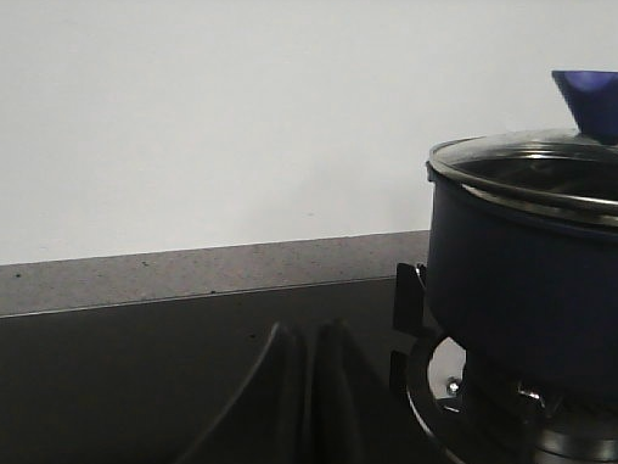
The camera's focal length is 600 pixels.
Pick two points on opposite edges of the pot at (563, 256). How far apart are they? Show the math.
Physical span ≈ 14.7 cm
Edges: (563, 72), (563, 391)
Span in the image = 391 − 72 = 319 px
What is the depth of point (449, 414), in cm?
33.7
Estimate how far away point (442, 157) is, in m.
0.318
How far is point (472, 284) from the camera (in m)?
0.289
